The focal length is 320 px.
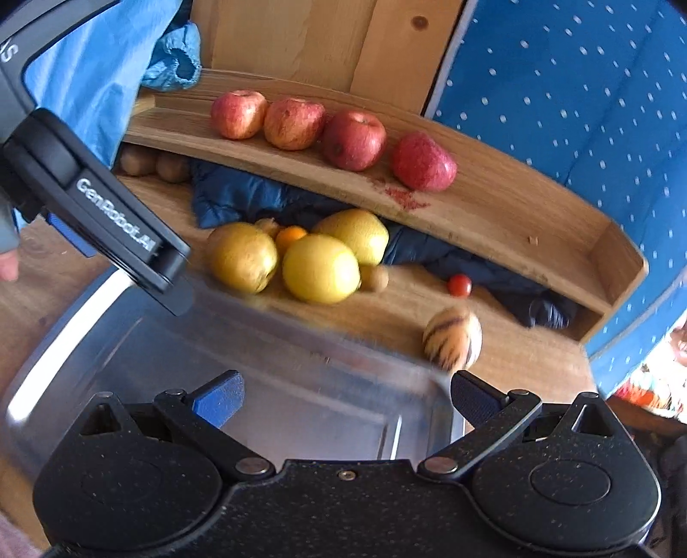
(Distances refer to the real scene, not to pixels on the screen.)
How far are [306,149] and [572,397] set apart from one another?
396 mm

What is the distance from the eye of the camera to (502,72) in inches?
10.06

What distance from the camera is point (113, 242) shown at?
0.088 m

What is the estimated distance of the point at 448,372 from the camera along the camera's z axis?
239mm

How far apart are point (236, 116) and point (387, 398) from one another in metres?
0.305

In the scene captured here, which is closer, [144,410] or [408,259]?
[144,410]

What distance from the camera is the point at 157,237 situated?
0.107m

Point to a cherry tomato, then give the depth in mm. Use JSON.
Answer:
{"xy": [459, 285], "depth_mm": 320}

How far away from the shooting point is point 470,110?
0.300 meters

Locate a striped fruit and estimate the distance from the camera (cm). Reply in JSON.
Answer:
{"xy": [453, 339], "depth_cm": 23.2}

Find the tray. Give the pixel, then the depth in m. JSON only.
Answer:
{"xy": [300, 386], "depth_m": 0.214}

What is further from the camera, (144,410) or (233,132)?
(233,132)

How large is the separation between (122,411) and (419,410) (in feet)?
0.656

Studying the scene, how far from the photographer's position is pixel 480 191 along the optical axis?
351 mm

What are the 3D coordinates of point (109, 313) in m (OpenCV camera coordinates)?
(-0.190, 0.014, 0.204)

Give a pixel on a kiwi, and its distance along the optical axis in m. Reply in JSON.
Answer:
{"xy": [374, 277], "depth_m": 0.286}

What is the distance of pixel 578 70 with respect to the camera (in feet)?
0.699

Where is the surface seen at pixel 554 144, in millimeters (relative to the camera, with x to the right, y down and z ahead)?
(248, -183, 293)

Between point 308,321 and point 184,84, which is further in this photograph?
point 184,84

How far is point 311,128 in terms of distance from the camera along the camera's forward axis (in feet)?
0.976

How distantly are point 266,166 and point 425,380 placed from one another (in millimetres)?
242
